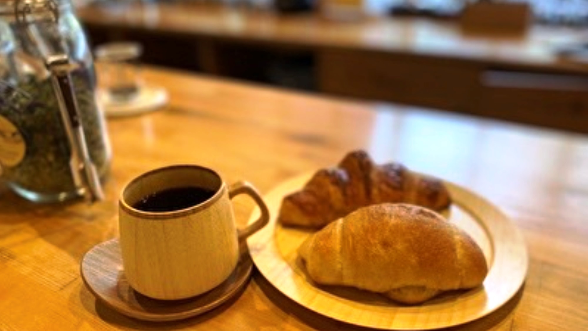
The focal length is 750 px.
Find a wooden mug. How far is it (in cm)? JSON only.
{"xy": [181, 231], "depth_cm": 51.2}
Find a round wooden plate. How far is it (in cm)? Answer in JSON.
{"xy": [147, 307], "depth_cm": 54.3}
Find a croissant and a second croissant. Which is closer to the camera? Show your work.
Croissant: at (395, 253), depth: about 53.4 cm
Second croissant: at (359, 191), depth: about 63.5 cm
Compare the depths: 53.4 < 63.5
Answer: croissant
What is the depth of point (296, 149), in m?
0.816
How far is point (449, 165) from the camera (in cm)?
77.0
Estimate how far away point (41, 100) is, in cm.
65.4
